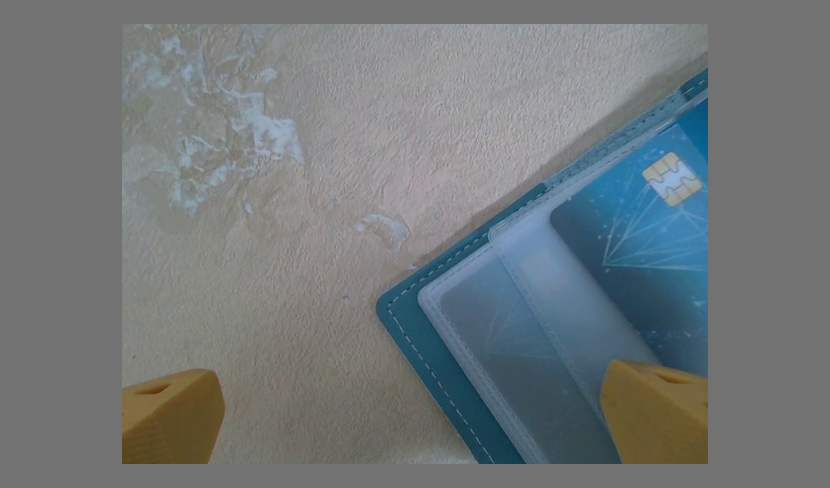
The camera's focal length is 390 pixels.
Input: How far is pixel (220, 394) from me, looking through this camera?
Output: 0.095 m
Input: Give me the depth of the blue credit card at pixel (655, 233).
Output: 0.099 m
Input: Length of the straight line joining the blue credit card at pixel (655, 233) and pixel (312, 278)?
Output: 0.092 m
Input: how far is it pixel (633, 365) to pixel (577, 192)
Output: 0.044 m
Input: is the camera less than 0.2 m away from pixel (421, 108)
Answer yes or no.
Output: yes
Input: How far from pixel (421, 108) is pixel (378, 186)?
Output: 0.026 m
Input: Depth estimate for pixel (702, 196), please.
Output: 0.100 m
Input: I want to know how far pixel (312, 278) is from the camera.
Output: 0.110 m
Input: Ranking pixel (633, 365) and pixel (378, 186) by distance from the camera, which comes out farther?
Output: pixel (378, 186)
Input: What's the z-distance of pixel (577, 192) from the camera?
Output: 0.101 m
